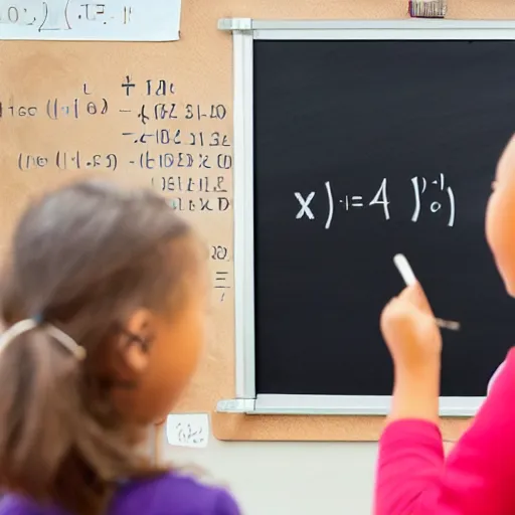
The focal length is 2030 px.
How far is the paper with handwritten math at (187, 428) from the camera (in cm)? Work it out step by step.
Opposite edges: (166, 430), (209, 430)
Real size ≈ 5.6 cm
Apparent size = 209 - 166 = 43 px
Depth = focal length * real size / apparent size = 2030 * 5.6 / 43 = 264.4 cm
